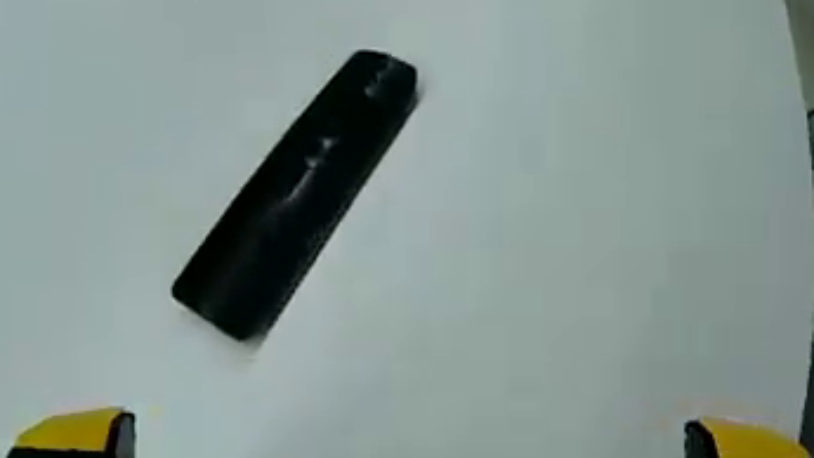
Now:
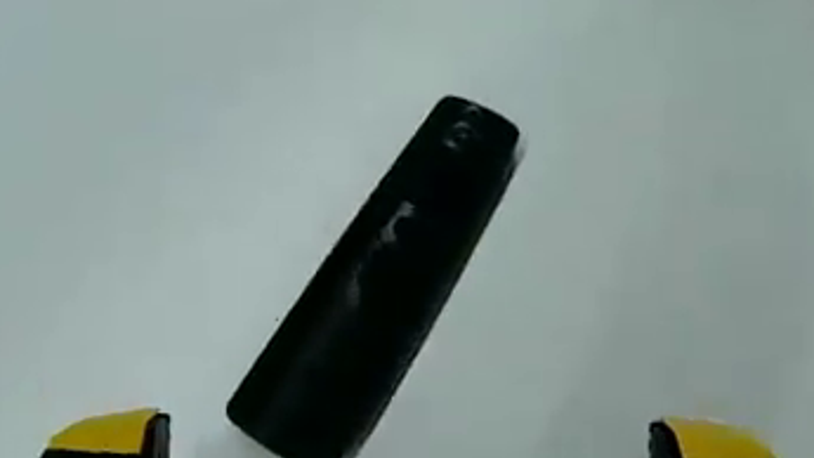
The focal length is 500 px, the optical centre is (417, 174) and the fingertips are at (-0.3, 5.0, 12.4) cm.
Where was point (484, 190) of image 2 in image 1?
[393, 124]
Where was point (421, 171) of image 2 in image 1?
[339, 113]
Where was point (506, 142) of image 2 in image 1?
[409, 83]
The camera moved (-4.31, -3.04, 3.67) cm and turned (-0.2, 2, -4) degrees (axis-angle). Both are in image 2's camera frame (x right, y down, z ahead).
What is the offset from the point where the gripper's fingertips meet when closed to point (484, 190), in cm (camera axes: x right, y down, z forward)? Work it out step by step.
In image 1: (393, 124)
Lens distortion: small
Corrected for the turn = (393, 124) rotated by (0.2, -2, 4) degrees = (379, 120)
Shift in x = 379 - 484 = -105 px
Pixels from centre = 379 - 417 = -38 px
Depth = (focal length * move right - pixels from centre * move ahead) / shift = (500 * (-4.31) - (-38) * 3.67) / (-105) = (-2155 - (-139.46)) / (-105) = -2015.54 / (-105) = 19.2 cm
Right of the camera = (x - centre x) * depth / focal length = (484 - 417) * 19.2 / 500 = 2.6 cm
Down from the camera = (y - centre y) * depth / focal length = (190 - 174) * 19.2 / 500 = 0.6 cm
From the fingertips = (right, down, depth) - fingertips = (2.6, 0.6, 19.2) - (-0.3, 5.0, 12.4) = (2.9, -4.4, 6.8) cm
Would closing now pinch that exact spot? no
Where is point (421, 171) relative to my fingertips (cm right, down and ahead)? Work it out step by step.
In image 1: (339, 113)
Lens distortion: small
Corrected for the turn = (339, 113) rotated by (0.2, -2, 4) degrees = (326, 105)
Shift in x = 326 - 421 = -95 px
Pixels from centre = 326 - 417 = -91 px
Depth = (focal length * move right - pixels from centre * move ahead) / shift = (500 * (-4.31) - (-91) * 3.67) / (-95) = (-2155 - (-333.97)) / (-95) = -1821.03 / (-95) = 19.2 cm
Right of the camera = (x - centre x) * depth / focal length = (421 - 417) * 19.2 / 500 = 0.2 cm
Down from the camera = (y - centre y) * depth / focal length = (171 - 174) * 19.2 / 500 = -0.1 cm
From the fingertips = (right, down, depth) - fingertips = (0.2, -0.1, 19.2) - (-0.3, 5.0, 12.4) = (0.5, -5.1, 6.8) cm
Would closing now pinch that exact spot? no
